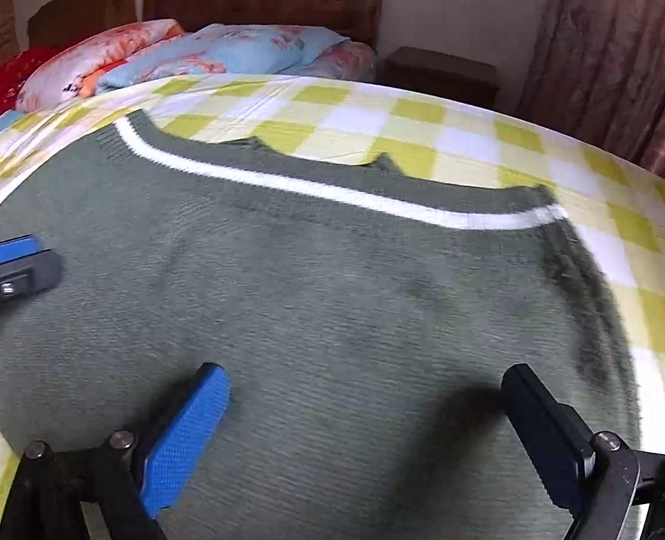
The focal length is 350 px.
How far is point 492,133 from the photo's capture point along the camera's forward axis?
322mm

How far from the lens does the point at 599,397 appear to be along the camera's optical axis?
10.5cm

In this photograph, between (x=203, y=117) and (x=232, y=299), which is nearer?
(x=232, y=299)

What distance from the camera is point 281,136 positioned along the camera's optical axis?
0.302 m

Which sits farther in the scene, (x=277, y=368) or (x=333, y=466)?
(x=277, y=368)

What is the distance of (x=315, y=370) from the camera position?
126 millimetres

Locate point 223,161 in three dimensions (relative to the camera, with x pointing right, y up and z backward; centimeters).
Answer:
(-7.8, 7.6, -23.2)

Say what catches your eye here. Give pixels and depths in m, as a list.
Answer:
- garment [312, 324]: 0.139 m

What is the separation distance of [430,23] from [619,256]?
1.611m

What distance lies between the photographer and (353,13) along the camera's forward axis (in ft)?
4.253

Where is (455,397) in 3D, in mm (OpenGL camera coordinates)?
(44, -47, -116)

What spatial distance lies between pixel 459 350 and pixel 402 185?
113 millimetres

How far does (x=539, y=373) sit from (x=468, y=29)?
170.7cm

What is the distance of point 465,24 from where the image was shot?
4.081ft

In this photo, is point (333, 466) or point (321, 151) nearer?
point (333, 466)

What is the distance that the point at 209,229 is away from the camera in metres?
0.180

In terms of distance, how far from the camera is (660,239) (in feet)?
0.727

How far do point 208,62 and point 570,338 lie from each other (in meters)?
0.985
